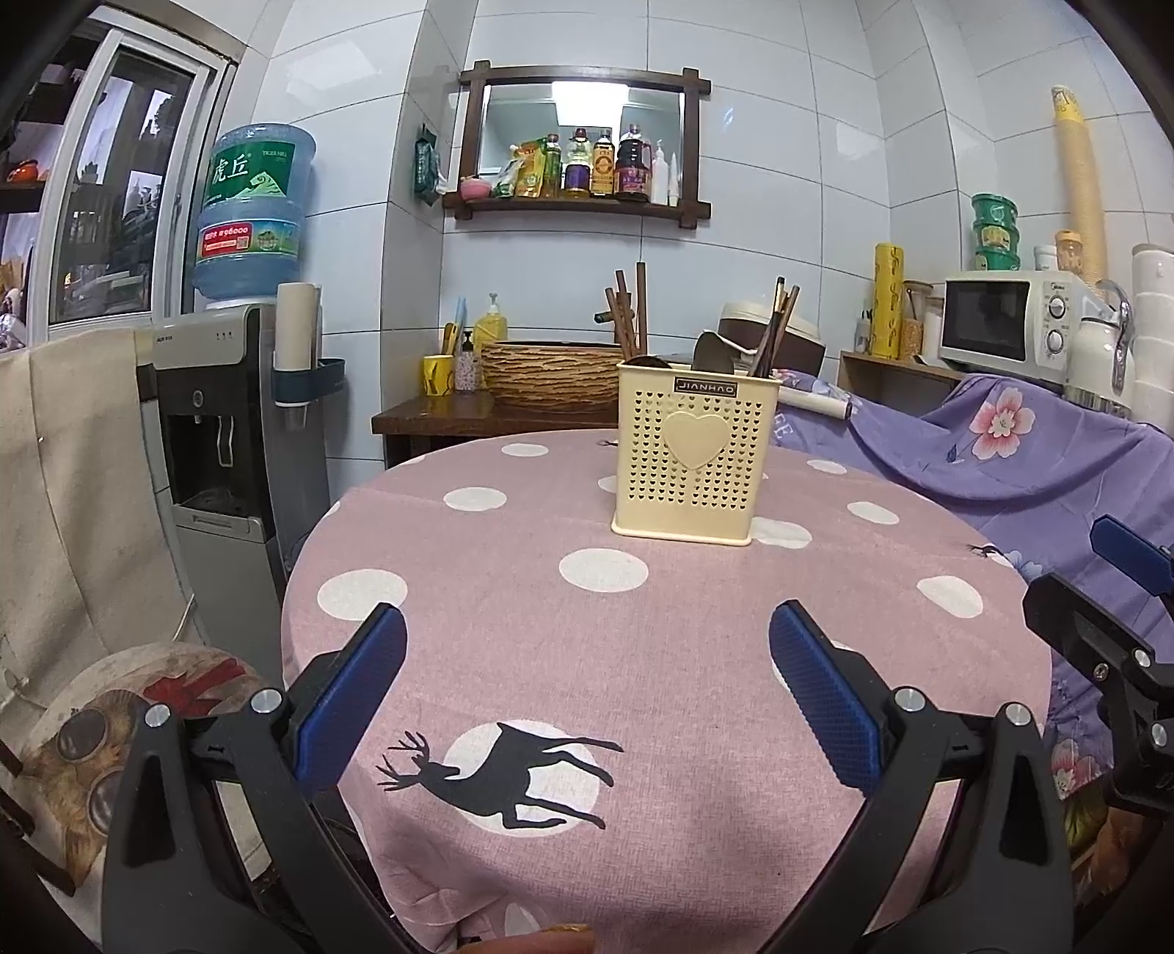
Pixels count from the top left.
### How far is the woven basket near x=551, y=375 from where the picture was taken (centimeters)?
89.3 cm

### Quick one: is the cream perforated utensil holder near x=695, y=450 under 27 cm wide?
yes

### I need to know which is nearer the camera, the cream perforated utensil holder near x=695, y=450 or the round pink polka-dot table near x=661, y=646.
the round pink polka-dot table

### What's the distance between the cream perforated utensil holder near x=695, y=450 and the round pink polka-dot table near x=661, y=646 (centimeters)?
17.7 cm

